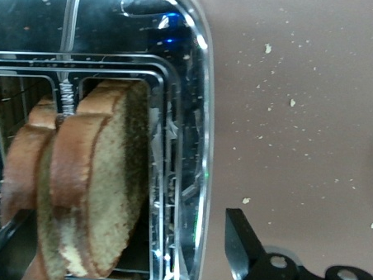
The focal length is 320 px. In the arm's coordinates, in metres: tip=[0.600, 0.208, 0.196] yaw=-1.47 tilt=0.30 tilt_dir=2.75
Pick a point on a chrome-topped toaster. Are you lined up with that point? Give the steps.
Chrome-topped toaster: pixel (83, 0)
Where the gripper would land: (141, 181)
Offset right in the picture ≈ -0.024 m
Offset up in the picture ≈ 0.105 m
Picture right, in the arm's axes = (cos(yaw), sin(yaw)) = (cos(-1.47), sin(-1.47)) = (0.101, -0.995)
Picture up, in the arm's axes = (-sin(yaw), cos(yaw)) = (0.995, 0.101)
Move = offset right · picture right + offset up · picture up = -0.024 · (0.101, -0.995) + 0.105 · (0.995, 0.101) = (0.102, 0.034) m
New position = tip + move = (0.600, 0.208) + (0.102, 0.034) = (0.702, 0.242) m
Distance to move = √(0.102² + 0.034²) = 0.108 m
Lined up (within 0.02 m)? 0.108 ≥ 0.02, so no
